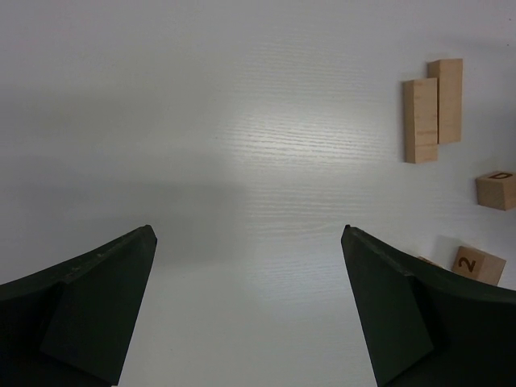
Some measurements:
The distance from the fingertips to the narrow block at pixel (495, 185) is 0.28 metres.
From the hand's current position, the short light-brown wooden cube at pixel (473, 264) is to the right.
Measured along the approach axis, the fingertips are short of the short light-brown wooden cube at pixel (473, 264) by 0.07 metres.
